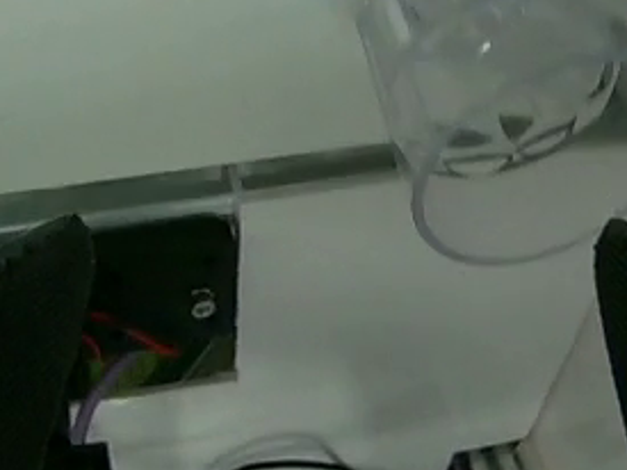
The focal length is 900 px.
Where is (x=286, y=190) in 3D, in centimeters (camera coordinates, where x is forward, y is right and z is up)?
(35.6, -1.1, 1.8)

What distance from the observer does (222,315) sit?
402 mm

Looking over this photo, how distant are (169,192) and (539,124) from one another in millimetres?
147

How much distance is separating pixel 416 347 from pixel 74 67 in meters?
0.25

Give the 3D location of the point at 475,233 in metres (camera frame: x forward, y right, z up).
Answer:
(0.407, 0.074, 0.001)

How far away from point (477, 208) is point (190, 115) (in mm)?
141

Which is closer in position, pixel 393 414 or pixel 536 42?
pixel 536 42

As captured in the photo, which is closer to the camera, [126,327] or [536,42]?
[536,42]

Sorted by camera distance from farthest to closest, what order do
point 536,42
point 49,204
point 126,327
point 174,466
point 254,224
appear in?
point 174,466 > point 126,327 > point 254,224 > point 49,204 > point 536,42

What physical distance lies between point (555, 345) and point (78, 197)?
0.29m

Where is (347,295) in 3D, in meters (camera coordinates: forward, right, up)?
(0.421, 0.016, -0.027)

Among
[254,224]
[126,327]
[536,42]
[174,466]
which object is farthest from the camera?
[174,466]

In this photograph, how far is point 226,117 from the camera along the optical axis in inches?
12.72

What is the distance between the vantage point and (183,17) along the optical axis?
284 millimetres

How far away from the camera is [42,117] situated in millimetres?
302

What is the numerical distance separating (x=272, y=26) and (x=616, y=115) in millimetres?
174

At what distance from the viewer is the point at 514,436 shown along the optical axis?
1.950ft

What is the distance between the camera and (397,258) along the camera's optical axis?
0.41 m

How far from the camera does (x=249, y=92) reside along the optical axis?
0.32 m

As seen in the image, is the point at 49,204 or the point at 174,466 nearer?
the point at 49,204

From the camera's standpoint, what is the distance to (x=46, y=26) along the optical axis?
275mm

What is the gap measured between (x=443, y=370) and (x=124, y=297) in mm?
199

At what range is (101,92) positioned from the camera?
0.30 m
